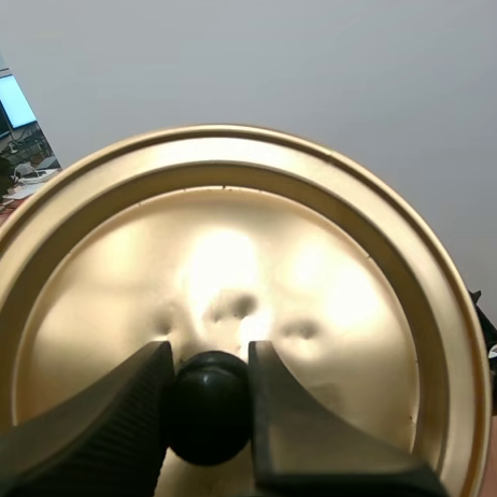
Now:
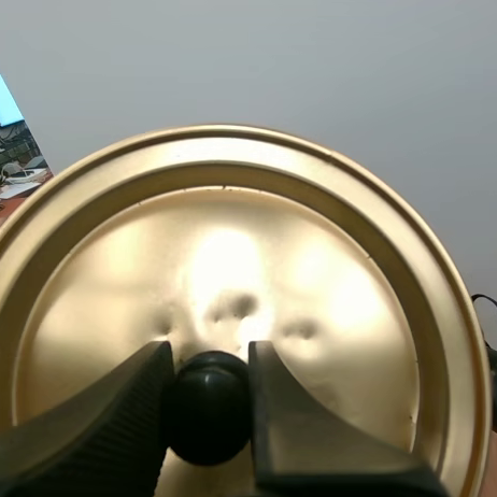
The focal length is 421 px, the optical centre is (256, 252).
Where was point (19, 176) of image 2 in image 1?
[32, 177]
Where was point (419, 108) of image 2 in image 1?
[432, 103]
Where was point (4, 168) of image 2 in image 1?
[17, 169]
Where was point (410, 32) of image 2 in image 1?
[423, 26]
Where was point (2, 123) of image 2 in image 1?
[15, 124]
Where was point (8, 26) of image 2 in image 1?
[19, 27]
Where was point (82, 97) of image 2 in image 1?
[93, 96]
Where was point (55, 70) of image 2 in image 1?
[66, 70]
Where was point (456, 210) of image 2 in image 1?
[471, 206]
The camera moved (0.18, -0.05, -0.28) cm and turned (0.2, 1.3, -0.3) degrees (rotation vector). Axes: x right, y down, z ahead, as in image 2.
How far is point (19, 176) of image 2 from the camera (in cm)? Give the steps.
In image 1: (32, 177)
Lens distortion: small
Corrected for the turn = (32, 177) rotated by (-0.2, -1.3, 0.3) degrees = (20, 176)
Shift in x = 20 − 19 = 1 px, too small to triangulate
Depth ≈ 249.6 cm
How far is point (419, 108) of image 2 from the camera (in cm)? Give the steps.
In image 1: (432, 103)
Lens distortion: small
Corrected for the turn = (432, 103) rotated by (-0.2, -1.3, 0.3) degrees = (421, 107)
Shift in x = 421 − 419 = 2 px, too small to triangulate
Depth ≈ 42.7 cm
